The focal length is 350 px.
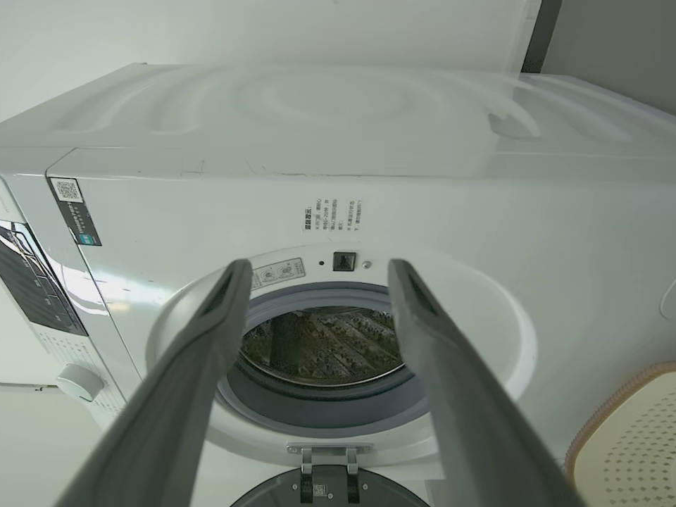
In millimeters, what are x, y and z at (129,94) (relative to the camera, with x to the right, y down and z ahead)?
(-273, -210, 429)

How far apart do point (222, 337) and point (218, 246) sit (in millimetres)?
234

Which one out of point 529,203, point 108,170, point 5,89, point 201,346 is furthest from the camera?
point 5,89

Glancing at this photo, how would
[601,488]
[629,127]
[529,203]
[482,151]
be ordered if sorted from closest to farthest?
[529,203], [482,151], [629,127], [601,488]

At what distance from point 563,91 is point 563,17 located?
244 millimetres

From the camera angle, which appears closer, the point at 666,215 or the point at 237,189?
the point at 237,189

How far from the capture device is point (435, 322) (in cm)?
8.4

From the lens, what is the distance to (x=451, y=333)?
0.267 feet

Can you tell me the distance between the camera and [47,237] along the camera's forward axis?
289 mm

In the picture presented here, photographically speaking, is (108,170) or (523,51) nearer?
(108,170)

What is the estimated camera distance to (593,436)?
1.533 feet

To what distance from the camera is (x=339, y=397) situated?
622mm

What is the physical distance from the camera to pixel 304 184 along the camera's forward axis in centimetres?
27.1

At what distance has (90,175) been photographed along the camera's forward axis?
25.5cm

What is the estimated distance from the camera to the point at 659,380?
1.244 feet

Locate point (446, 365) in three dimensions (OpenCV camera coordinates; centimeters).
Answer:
(2.3, 2.4, 7.6)

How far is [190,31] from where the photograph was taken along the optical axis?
681 mm

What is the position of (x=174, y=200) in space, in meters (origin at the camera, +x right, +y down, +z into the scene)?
(-0.133, -0.043, 0.271)

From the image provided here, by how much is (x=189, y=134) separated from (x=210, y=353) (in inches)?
12.02

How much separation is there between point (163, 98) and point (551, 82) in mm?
704

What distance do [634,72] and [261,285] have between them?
678 millimetres

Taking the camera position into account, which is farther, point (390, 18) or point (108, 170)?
point (390, 18)

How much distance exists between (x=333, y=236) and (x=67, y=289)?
27.4cm
